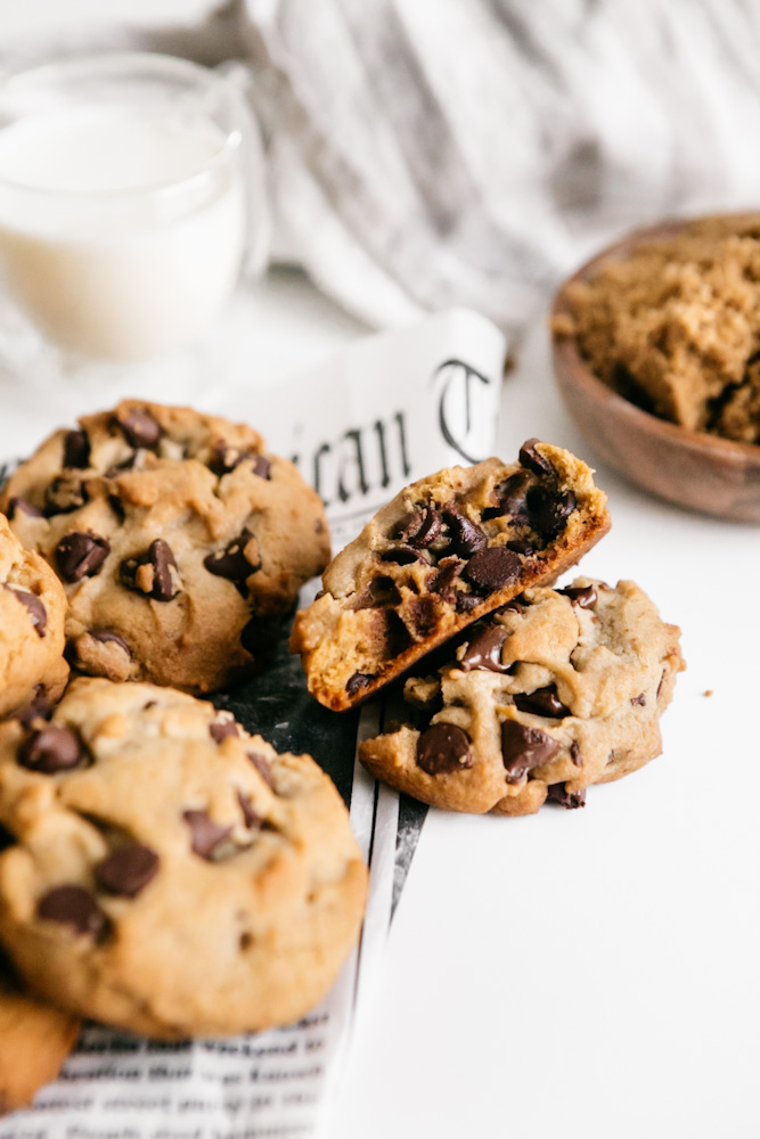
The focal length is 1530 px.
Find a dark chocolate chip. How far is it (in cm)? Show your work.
Location: (73, 910)
Edge pixels: (41, 898), (105, 923)
Span in pixels = √((105 - 41)² + (923 - 898)²) = 69 px
Real span ≈ 1.2 cm
Depth = focal length × real span / span in pixels = 1530 × 1.2 / 69 = 26.6 cm
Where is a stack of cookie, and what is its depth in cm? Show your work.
Location: (493, 641)
Edge pixels: (381, 511), (613, 778)
Span in pixels = √((613 - 381)² + (778 - 511)²) = 354 px
Real span ≈ 7.7 cm
Depth = focal length × real span / span in pixels = 1530 × 7.7 / 354 = 33.3 cm
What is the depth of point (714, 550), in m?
0.414
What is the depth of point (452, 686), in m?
0.331
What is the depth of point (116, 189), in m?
0.427
